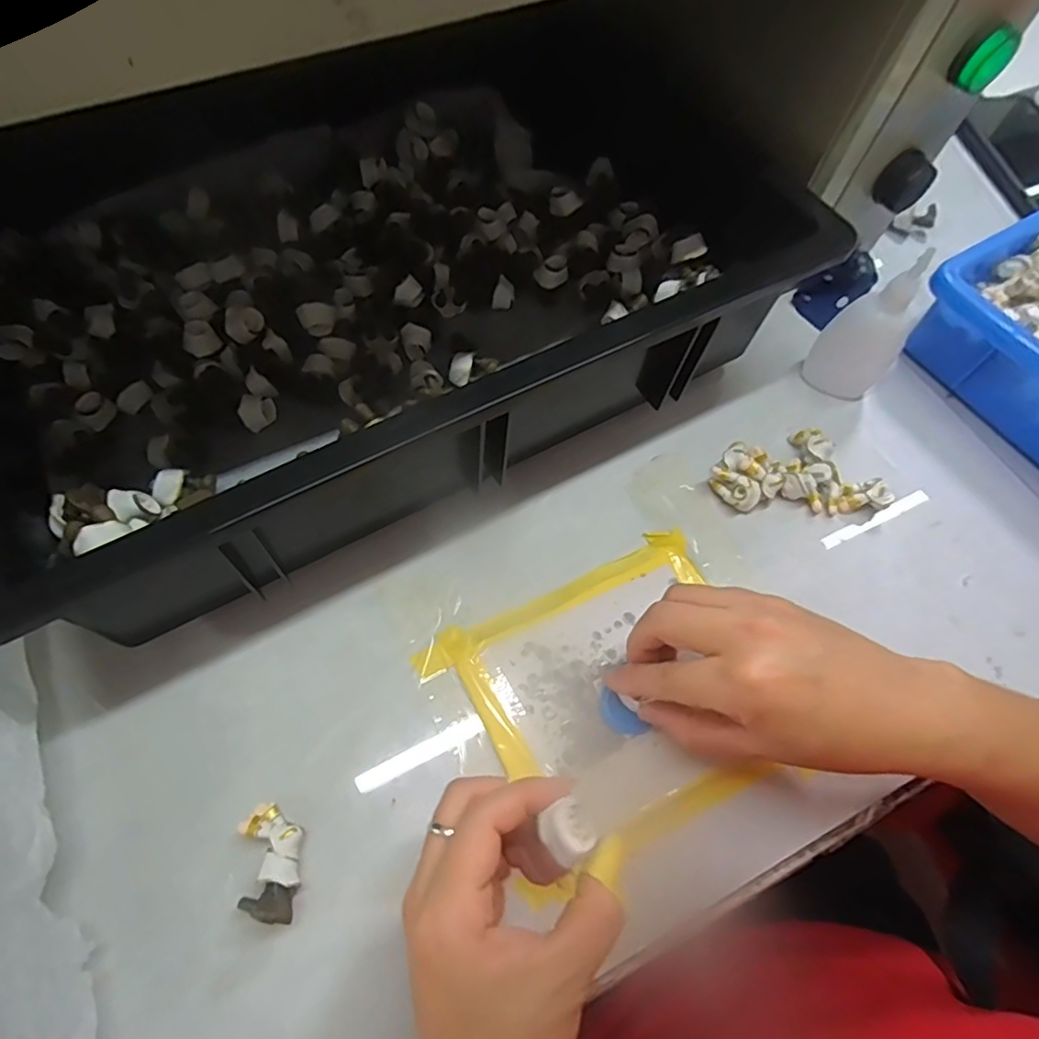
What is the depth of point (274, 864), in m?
0.253
